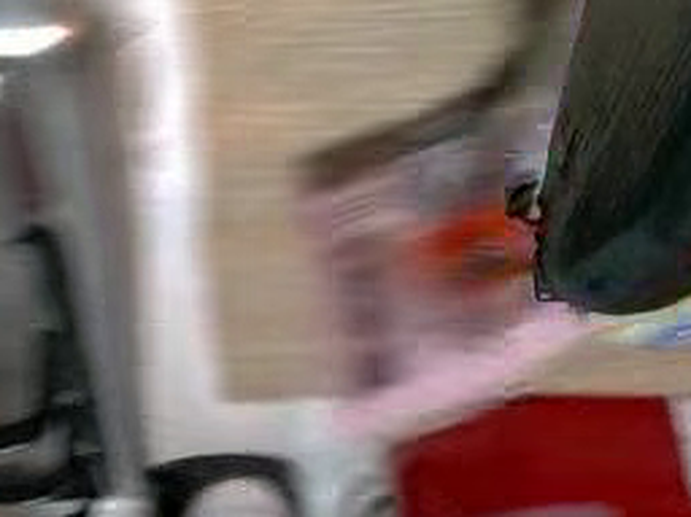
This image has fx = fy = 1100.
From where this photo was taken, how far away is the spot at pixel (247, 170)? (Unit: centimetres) 25.3
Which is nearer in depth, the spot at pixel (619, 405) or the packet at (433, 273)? packet at (433, 273)
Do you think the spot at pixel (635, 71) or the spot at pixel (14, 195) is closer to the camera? spot at pixel (635, 71)
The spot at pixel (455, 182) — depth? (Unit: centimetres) 22.6
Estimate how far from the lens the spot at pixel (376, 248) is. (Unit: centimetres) 23.6
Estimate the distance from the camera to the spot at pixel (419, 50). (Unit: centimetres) 21.2
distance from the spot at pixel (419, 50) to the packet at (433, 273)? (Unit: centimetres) 4.4
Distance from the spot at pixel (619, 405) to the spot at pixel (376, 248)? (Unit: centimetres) 27.7
